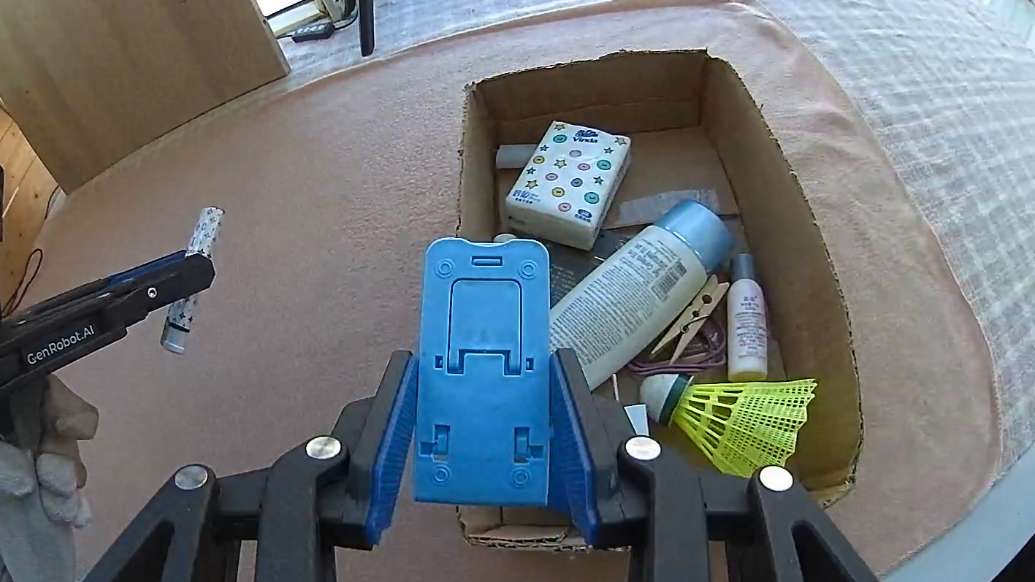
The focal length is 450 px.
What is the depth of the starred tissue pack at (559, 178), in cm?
26.9
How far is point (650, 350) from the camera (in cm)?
21.5
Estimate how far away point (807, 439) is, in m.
0.161
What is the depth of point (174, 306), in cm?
19.9
